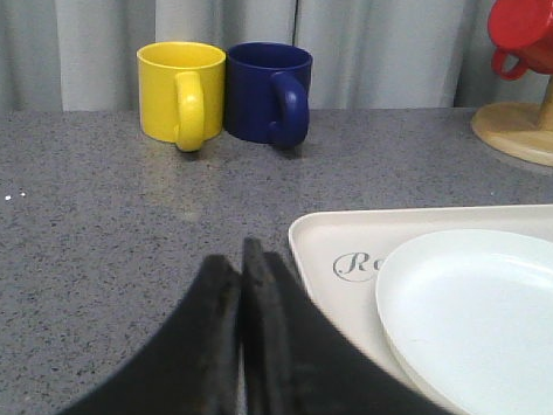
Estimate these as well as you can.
Checking point (271,144) against point (138,336), the one with less depth is point (138,336).
Between point (254,343) and point (99,146), the one that lies farther from the camera is point (99,146).
distance from point (254,343) to point (271,144) is roughly 48.9 centimeters
The depth gap between point (327,268) and the farther point (165,70) is 11.3 centimeters.
In this image, the depth of point (372,1) is roughly 63.2 centimeters.
The distance separating point (327,268) and point (372,1) is roughly 35.4 centimeters.
